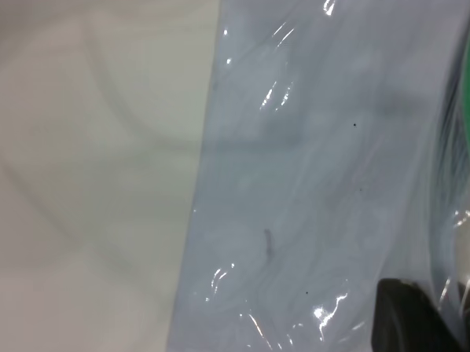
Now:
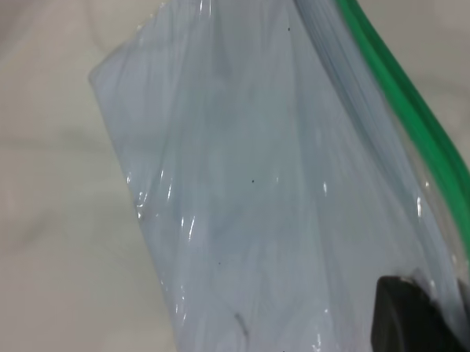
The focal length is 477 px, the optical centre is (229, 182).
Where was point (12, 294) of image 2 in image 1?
[45, 313]
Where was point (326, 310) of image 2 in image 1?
out of view
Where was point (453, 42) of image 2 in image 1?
out of view
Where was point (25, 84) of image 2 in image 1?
[73, 67]
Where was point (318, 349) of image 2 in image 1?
out of view
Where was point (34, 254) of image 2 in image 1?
[75, 270]
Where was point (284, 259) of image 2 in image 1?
hidden
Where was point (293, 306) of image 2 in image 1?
out of view
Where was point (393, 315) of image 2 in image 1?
on the gripper
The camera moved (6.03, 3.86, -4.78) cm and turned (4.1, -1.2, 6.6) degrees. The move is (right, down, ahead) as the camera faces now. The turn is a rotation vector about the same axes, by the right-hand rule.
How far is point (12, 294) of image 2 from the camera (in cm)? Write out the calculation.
In image 1: (45, 313)
Lens distortion: small
Without the rotation = (45, 313) rotated by (-4.1, 1.2, -6.6) degrees = (71, 370)
Parallax in y = 370 - 294 = 76 px
Pixels from centre = 370 - 182 = 188 px
Depth = (focal length * move down - pixels from centre * move ahead) / parallax = (477 * 3.86 - 188 * (-4.78)) / 76 = (1841.22 - (-898.64)) / 76 = 2739.86 / 76 = 36.1 cm
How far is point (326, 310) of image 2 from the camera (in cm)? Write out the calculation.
In image 1: out of view, so can't triangulate
Estimated depth: about 27.6 cm
